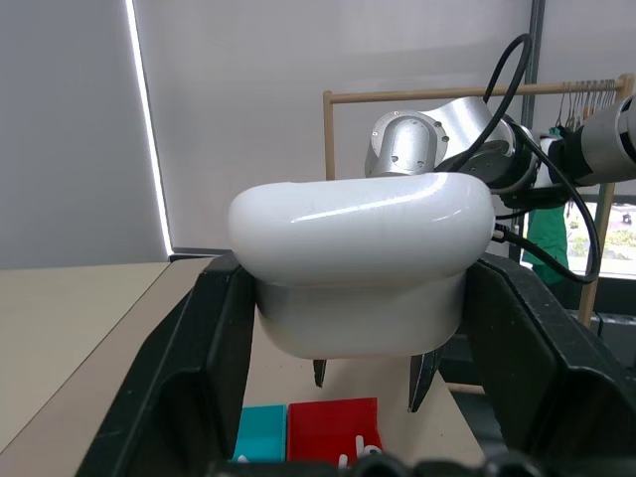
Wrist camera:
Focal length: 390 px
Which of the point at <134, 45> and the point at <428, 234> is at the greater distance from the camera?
point at <134, 45>
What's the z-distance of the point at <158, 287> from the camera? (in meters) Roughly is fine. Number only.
0.60
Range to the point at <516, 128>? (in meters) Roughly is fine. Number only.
0.32
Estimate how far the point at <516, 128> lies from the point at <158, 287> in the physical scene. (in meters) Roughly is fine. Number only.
0.52
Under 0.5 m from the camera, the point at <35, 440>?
yes
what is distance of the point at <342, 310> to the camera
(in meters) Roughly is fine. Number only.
0.09
